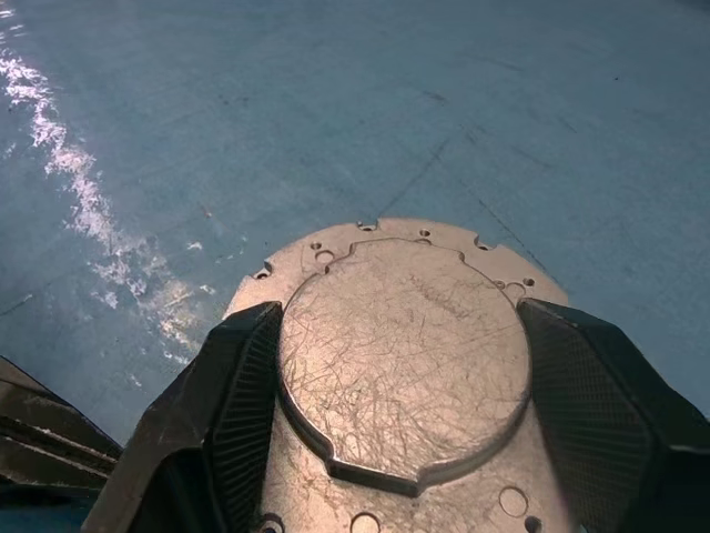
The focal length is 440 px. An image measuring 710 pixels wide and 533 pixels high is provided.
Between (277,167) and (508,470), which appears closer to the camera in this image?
(508,470)

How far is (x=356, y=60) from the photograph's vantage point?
0.916 feet

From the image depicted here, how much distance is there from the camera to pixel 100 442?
0.087 metres

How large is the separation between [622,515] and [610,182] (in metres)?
0.186

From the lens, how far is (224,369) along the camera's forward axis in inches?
2.89

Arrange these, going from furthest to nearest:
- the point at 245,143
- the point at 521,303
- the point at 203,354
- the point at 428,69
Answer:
the point at 428,69 → the point at 245,143 → the point at 521,303 → the point at 203,354

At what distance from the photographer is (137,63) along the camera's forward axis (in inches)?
10.52

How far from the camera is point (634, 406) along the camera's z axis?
2.49 inches

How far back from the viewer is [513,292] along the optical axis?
113 millimetres

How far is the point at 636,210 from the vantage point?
0.649 ft

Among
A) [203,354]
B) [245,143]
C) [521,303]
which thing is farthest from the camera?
[245,143]

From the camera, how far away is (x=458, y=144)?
0.225 metres

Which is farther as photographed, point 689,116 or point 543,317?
point 689,116

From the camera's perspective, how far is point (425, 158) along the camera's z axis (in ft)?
0.712

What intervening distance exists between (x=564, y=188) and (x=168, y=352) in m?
0.184

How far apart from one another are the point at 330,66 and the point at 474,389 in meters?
0.241

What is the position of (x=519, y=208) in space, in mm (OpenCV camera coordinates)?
(75, -28, 196)

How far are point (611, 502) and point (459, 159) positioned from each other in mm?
177

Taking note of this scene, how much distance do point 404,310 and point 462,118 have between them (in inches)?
6.91

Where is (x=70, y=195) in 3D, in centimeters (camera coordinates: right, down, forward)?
(-12.4, -3.3, 19.0)

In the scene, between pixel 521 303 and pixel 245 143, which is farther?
pixel 245 143

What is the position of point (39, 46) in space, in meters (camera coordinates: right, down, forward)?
(-0.202, -0.145, 0.279)

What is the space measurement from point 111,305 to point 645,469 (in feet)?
0.518
